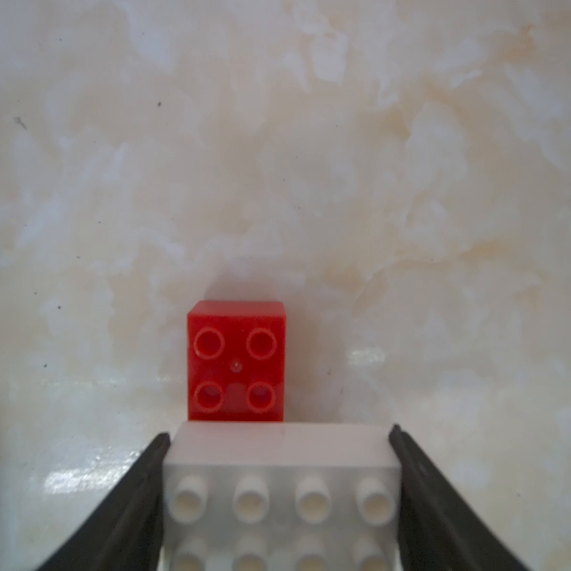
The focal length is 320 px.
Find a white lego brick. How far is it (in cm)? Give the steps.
Pixel: (282, 494)
Opposite edges: (164, 496), (399, 496)
Size in pixels = 399 - 164 = 235 px
Actual size: about 5.5 cm
Distance = focal length * actual size / size in pixels = 320 * 5.5 / 235 = 7.5 cm
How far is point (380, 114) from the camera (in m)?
0.122
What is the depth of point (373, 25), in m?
0.120
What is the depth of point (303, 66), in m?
0.120
